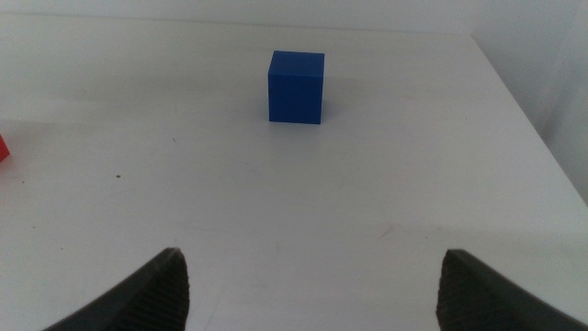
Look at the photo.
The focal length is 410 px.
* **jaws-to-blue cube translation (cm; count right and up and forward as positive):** [-0.5, 2.0, 29.9]
